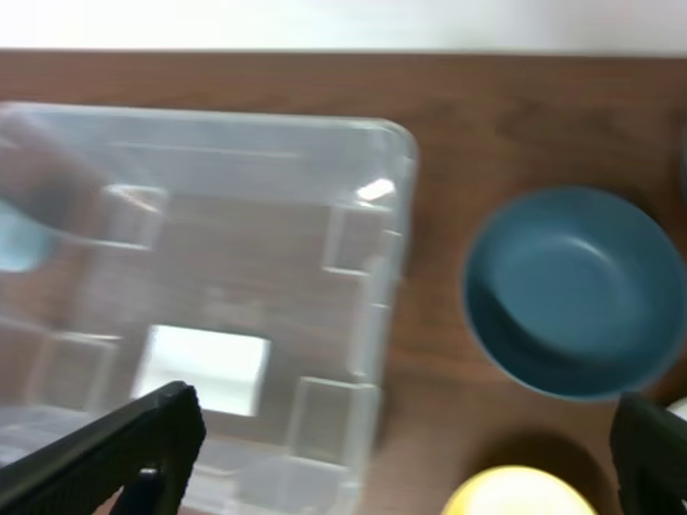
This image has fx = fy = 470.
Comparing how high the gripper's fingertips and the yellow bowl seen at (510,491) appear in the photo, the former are higher.
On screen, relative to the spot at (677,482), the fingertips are higher.
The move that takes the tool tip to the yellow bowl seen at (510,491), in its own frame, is 0.085 meters to the right, 0.243 meters down and 0.178 meters forward.
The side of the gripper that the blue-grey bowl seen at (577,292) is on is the right.
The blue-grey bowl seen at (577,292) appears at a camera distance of 0.413 meters.
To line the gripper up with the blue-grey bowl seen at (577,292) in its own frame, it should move 0.157 meters to the right and 0.130 meters down.
